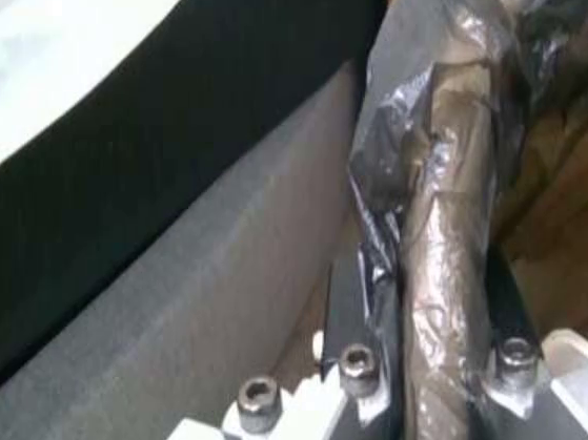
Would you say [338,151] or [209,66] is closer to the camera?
[209,66]

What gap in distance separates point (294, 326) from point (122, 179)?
280 millimetres

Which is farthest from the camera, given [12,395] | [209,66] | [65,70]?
[209,66]

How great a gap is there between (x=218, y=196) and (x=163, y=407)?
0.123 meters

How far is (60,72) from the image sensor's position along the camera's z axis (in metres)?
0.196

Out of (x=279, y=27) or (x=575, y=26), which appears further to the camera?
(x=279, y=27)

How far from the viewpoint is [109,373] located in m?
0.343

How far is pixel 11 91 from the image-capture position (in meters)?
0.188

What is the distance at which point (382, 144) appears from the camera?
13.1 centimetres

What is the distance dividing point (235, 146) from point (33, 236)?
172 millimetres

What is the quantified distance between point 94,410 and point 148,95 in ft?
0.481

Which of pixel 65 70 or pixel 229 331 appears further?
pixel 229 331

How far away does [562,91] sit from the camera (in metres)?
0.137

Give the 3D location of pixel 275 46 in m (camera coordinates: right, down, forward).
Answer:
(-0.013, -0.104, 0.426)

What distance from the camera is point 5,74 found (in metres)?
0.185

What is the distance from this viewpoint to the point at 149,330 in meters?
0.366

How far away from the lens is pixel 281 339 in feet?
1.785

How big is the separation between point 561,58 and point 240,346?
0.380 meters

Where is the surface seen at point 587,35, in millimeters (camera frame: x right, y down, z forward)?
(79, -37, 132)

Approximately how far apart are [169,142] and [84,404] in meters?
0.130

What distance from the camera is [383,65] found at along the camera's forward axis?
0.136 metres

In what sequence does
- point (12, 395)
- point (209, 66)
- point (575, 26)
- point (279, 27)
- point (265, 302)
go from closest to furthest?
point (575, 26), point (12, 395), point (209, 66), point (279, 27), point (265, 302)

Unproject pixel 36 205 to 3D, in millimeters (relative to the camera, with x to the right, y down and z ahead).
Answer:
(-125, -5, 277)
